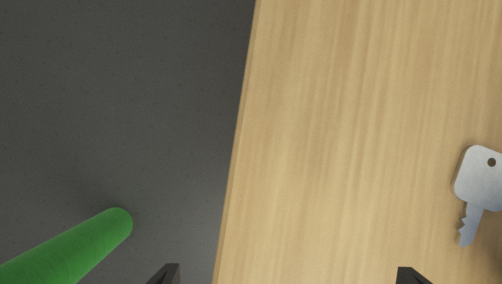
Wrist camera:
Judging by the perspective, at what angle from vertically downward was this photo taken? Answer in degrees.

4

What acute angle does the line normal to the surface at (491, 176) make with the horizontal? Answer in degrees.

90

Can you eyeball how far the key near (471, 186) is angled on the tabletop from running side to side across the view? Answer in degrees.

69

